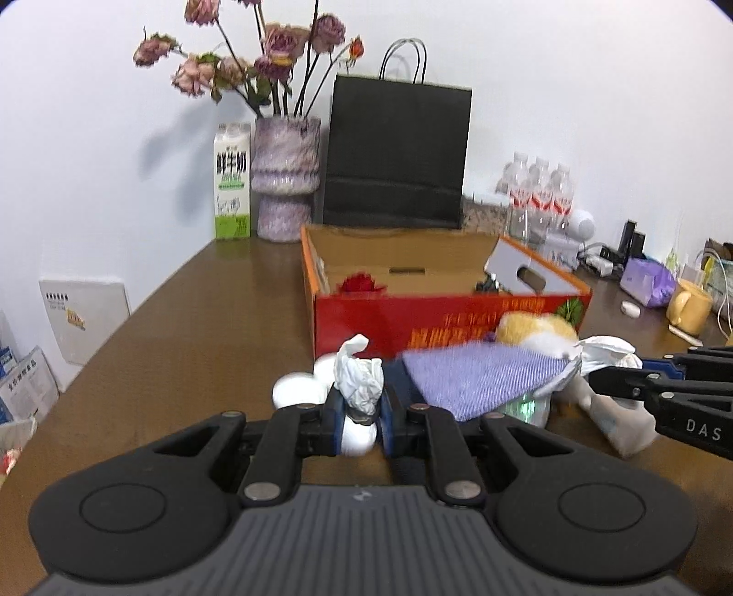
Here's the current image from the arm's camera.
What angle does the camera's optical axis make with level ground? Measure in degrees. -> Approximately 26°.
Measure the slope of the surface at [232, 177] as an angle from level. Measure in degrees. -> Approximately 89°.
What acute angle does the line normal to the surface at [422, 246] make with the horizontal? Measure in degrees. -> Approximately 0°.
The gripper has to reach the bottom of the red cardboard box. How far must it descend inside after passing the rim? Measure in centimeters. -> Approximately 7.0 centimeters.
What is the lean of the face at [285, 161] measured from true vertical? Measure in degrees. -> Approximately 4°.
